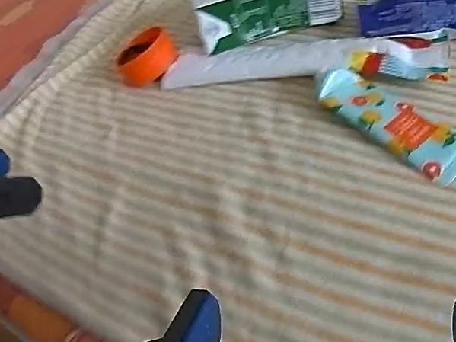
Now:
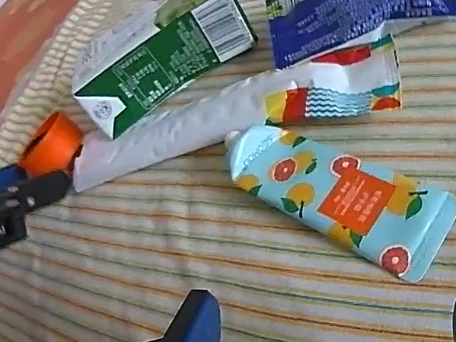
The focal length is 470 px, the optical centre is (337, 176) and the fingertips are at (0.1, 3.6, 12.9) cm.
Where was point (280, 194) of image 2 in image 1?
[356, 114]
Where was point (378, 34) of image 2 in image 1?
[438, 35]
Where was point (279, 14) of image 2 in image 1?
[365, 3]
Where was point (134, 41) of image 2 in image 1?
out of view
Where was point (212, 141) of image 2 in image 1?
[303, 72]
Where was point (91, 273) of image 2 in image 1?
[176, 145]
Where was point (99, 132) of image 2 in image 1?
[199, 48]
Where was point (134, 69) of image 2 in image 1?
[248, 7]
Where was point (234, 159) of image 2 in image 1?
[323, 85]
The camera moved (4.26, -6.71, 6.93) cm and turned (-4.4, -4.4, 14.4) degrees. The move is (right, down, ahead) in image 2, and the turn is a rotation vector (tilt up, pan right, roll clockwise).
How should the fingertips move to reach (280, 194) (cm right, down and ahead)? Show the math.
Match in image 1: (356, 114)
Lens distortion: small
With the camera's turn undone = (356, 114) rotated by (4.4, 4.4, -14.4) degrees = (372, 69)
Shift in y = 69 − 194 = -125 px
Pixels from centre = 69 − 176 = -107 px
Depth = (focal length × move down − pixels from centre × move ahead) / shift = (470 × (-6.71) − (-107) × 6.93) / (-125) = (-3153.7 − (-741.51)) / (-125) = -2412.19 / (-125) = 19.3 cm
Right of the camera = (x − centre x) × depth / focal length = (280 − 337) × 19.3 / 470 = -2.3 cm
Down from the camera = (y − centre y) × depth / focal length = (194 − 176) × 19.3 / 470 = 0.7 cm
Offset = (right, down, depth) − fingertips = (-2.3, 0.7, 19.3) − (0.1, 3.6, 12.9) = (-2.4, -2.9, 6.4) cm
Would the fingertips close on that exact spot? no
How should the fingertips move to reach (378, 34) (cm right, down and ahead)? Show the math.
Match in image 1: (438, 35)
Lens distortion: too large to triangulate
Depth by eye ≈ 22.5 cm
Right of the camera ≈ 2.1 cm
Down from the camera ≈ -7.0 cm
Offset = (right, down, depth) − fingertips = (2.1, -7.0, 22.5) − (0.1, 3.6, 12.9) = (2.0, -10.6, 9.6) cm
Would the fingertips close on that exact spot? no
